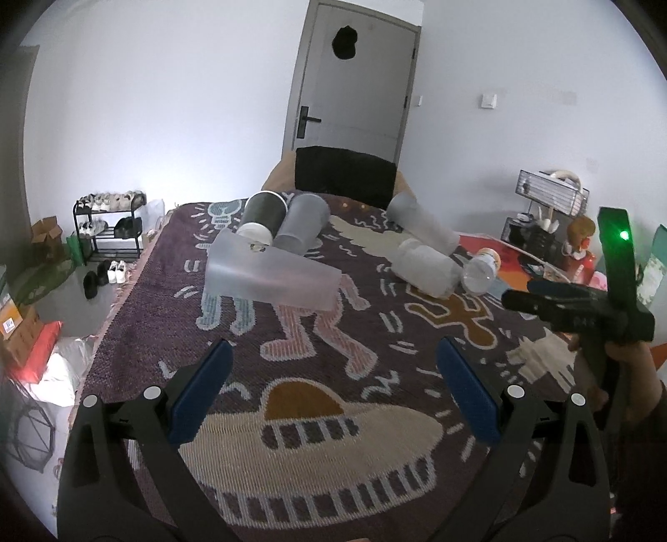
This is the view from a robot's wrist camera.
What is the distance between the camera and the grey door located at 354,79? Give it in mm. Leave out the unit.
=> 1474
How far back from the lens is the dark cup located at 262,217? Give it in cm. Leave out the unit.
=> 40.6
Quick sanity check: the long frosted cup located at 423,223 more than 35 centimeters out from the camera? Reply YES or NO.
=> YES.
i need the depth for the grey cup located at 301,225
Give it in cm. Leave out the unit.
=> 43.1
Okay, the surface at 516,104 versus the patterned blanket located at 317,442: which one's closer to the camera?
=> patterned blanket located at 317,442
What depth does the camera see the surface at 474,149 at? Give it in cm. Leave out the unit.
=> 110.9
